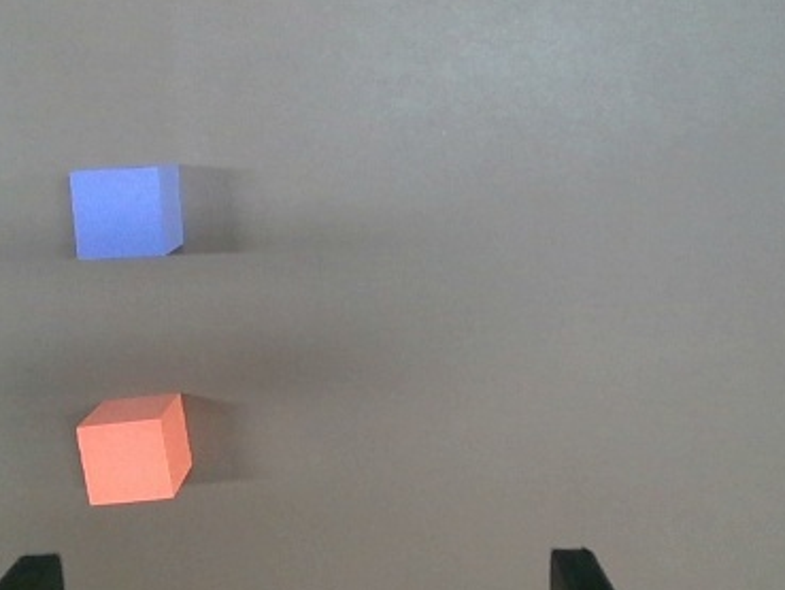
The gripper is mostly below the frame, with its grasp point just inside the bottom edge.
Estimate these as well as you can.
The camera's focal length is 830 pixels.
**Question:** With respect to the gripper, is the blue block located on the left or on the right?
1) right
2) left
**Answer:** 2)

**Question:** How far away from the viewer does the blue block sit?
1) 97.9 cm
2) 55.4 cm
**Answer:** 2)

